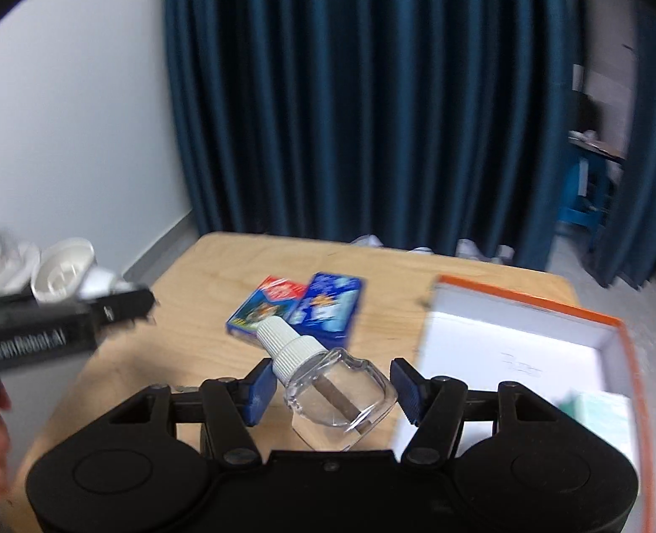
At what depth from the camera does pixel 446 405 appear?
0.07 metres

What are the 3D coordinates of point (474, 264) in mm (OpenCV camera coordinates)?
(188, -5, 372)

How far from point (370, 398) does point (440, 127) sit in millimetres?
872

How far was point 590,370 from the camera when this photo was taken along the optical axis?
0.705 ft

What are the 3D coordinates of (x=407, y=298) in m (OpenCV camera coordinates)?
(0.085, 0.034, 0.324)

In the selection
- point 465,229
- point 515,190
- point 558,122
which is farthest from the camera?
point 465,229

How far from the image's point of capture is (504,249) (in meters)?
0.98

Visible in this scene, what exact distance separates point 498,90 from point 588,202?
27.26 inches

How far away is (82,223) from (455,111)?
3.957 ft

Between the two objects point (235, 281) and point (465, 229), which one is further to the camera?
point (465, 229)

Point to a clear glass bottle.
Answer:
(343,399)

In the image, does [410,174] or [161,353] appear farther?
[410,174]

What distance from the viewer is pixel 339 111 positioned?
2.755 ft

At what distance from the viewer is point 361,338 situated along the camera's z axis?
0.28 meters

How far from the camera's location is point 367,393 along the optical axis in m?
0.11

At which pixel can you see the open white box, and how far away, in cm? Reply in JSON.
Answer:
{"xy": [519, 315], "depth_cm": 26.4}

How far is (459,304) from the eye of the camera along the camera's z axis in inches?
11.30

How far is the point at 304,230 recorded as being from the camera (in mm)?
1108

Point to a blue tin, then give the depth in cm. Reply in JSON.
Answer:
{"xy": [330, 310], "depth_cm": 27.1}

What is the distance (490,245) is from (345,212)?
19.93 inches

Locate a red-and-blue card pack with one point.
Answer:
(266, 310)
